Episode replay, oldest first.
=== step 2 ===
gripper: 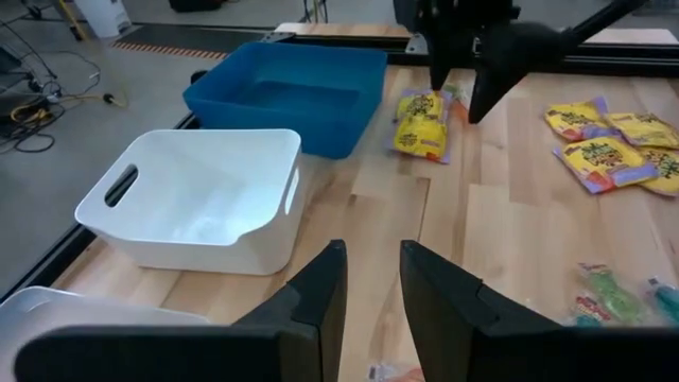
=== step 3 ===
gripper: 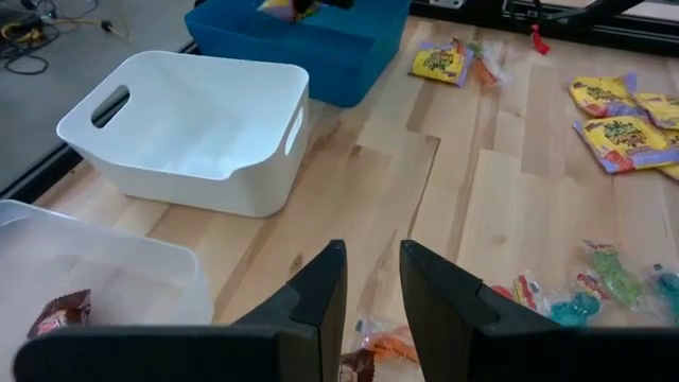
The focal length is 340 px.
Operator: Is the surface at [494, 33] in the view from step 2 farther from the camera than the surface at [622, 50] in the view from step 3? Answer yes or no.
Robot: no
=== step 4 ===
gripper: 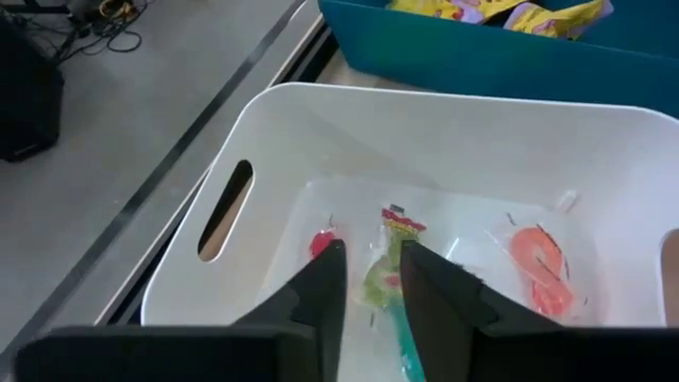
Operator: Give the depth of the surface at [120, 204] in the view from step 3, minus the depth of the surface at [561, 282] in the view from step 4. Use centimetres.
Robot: 16.6 cm
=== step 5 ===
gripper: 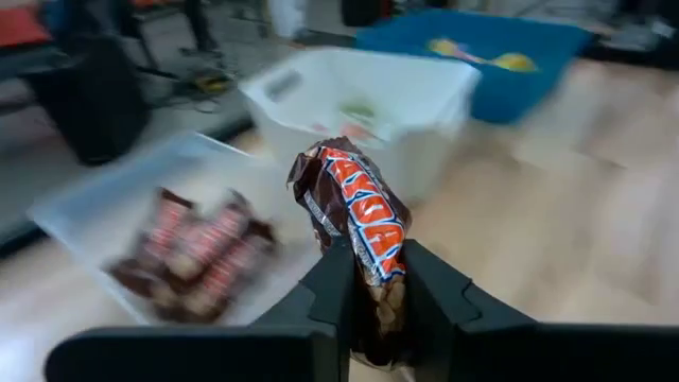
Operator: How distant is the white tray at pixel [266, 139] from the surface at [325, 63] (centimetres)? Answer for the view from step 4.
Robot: 13.8 cm
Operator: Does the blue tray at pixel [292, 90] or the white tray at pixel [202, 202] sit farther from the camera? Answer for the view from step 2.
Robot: the blue tray
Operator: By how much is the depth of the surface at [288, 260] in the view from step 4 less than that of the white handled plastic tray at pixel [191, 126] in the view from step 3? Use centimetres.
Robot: 18.3 cm
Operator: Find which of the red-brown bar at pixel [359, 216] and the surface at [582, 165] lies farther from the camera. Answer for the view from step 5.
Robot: the surface at [582, 165]
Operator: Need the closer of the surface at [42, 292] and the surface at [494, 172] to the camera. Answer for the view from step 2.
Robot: the surface at [42, 292]
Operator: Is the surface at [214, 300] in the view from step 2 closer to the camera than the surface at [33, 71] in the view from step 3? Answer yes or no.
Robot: yes
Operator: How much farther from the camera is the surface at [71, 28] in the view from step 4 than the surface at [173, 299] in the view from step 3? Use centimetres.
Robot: 201.0 cm
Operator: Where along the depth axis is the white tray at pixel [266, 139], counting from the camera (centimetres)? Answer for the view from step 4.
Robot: 19.1 cm
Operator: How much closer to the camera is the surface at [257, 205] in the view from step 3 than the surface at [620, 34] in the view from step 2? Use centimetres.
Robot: 29.2 cm
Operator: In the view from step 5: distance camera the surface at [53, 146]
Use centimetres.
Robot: 224.8 cm
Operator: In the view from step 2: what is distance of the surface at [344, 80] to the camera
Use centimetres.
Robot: 56.7 cm
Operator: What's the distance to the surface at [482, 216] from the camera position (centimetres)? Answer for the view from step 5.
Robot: 28.8 cm
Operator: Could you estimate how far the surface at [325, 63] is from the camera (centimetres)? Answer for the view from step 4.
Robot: 29.8 cm
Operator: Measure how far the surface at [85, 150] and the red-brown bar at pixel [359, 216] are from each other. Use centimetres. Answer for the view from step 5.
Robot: 247.6 cm
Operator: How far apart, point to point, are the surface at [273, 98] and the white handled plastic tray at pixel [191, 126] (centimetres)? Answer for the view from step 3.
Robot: 11.0 cm
